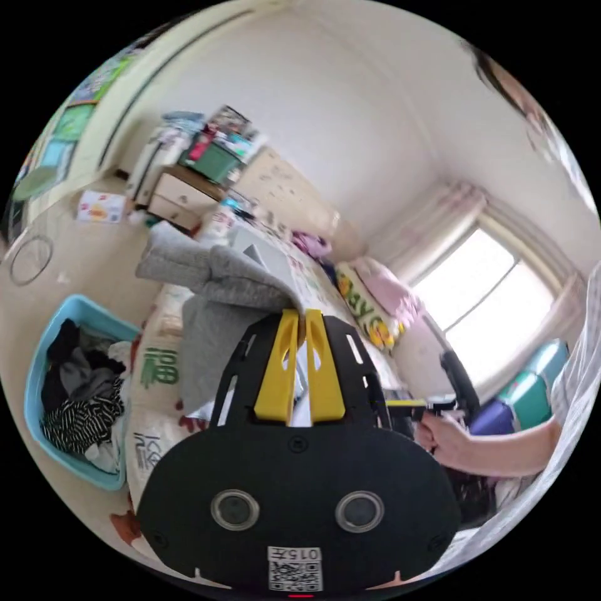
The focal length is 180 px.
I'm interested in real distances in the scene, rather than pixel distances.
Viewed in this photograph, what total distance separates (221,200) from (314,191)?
1.136m

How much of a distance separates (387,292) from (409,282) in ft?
3.257

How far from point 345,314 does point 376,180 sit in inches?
73.35

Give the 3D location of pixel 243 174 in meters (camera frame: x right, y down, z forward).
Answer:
(-0.591, -1.320, 1.407)

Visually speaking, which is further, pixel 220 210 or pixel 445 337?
pixel 445 337

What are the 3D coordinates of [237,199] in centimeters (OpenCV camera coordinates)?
(-58.1, -95.9, 134.7)

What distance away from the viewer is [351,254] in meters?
2.578

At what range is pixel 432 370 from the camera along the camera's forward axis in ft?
4.752

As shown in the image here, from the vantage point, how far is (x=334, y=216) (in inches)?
83.87

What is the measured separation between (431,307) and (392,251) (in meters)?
0.917

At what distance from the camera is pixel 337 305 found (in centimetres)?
153.7

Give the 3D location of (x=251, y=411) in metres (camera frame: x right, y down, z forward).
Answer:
(-0.020, 0.042, 0.061)

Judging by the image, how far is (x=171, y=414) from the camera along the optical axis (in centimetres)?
25.8

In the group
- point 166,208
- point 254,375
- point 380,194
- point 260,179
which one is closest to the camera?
point 254,375

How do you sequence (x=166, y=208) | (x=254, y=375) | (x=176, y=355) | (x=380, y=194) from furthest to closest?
(x=380, y=194) → (x=166, y=208) → (x=176, y=355) → (x=254, y=375)

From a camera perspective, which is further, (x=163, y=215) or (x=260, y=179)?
(x=260, y=179)

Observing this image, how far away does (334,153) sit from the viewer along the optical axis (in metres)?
1.531

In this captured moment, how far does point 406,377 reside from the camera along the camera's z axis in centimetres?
161.2

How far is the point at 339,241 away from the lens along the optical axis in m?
2.371

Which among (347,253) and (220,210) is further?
(347,253)

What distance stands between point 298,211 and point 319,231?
1.331 feet

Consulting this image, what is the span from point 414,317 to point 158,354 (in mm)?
1970

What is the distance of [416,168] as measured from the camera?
5.590ft
